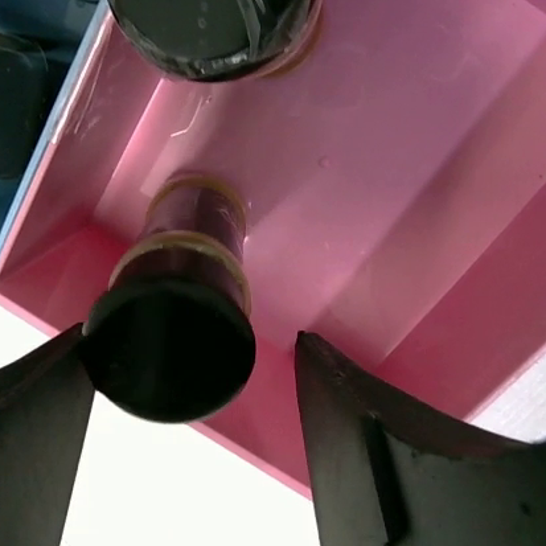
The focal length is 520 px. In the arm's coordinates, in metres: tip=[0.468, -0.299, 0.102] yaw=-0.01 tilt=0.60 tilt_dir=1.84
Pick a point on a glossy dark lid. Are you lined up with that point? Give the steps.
Glossy dark lid: at (208, 17)
Where the gripper would land if lowered straight down: (194, 337)
Gap right in the picture ~ 0.011 m
Gap up in the picture ~ 0.078 m
Picture right, in the arm's axes = (cos(yaw), sin(yaw)) = (cos(-0.01), sin(-0.01)) = (1.000, -0.010)
Picture up, in the arm's axes = (-sin(yaw), cos(yaw)) = (0.010, 1.000)
Move = gap right * picture right + gap up * picture up = 0.011 * (1.000, -0.010) + 0.078 * (0.010, 1.000) = (0.012, 0.078) m
Goal = tip + move = (0.468, -0.299) + (0.012, 0.078) = (0.480, -0.221) m
Distance to move = sqrt(0.012**2 + 0.078**2) = 0.079 m
Lined up (within 0.02 m)? 0.079 >= 0.02, so no
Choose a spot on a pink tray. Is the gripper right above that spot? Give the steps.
Pink tray: at (436, 175)
Where the gripper would land if lowered straight down: (194, 337)
Gap right in the picture ~ 0.077 m
Gap up in the picture ~ 0.040 m
Picture right, in the arm's axes = (cos(yaw), sin(yaw)) = (cos(-0.01), sin(-0.01)) = (1.000, -0.010)
Picture up, in the arm's axes = (-sin(yaw), cos(yaw)) = (0.010, 1.000)
Move = gap right * picture right + gap up * picture up = 0.077 * (1.000, -0.010) + 0.040 * (0.010, 1.000) = (0.077, 0.039) m
Goal = tip + move = (0.468, -0.299) + (0.077, 0.039) = (0.545, -0.260) m
Distance to move = sqrt(0.077**2 + 0.039**2) = 0.086 m
Lined up (within 0.02 m)? 0.086 >= 0.02, so no
